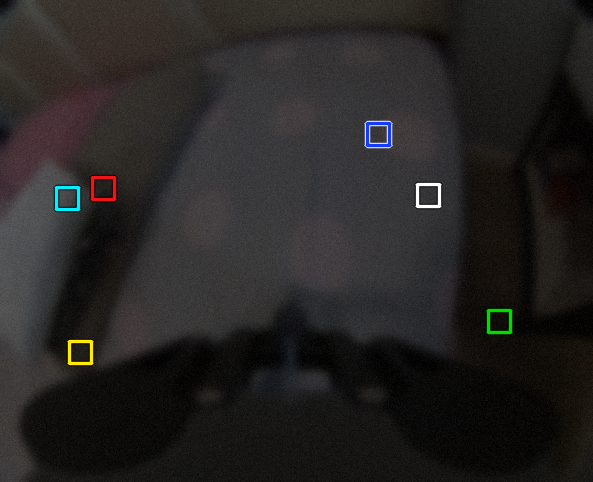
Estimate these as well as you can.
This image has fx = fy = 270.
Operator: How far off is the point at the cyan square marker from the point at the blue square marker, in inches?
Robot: Roughly 15.4 inches.
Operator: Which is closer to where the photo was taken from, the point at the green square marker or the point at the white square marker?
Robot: The point at the white square marker.
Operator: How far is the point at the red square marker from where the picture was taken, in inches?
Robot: Roughly 13.1 inches.
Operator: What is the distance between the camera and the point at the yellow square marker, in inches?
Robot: Roughly 11.5 inches.
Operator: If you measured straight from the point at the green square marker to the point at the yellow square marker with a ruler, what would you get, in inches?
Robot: Roughly 36.3 inches.
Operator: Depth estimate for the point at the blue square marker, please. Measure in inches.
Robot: Roughly 12.0 inches.
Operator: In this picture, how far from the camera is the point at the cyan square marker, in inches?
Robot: Roughly 10.1 inches.
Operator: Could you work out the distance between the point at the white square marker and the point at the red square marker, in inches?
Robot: Roughly 16.8 inches.
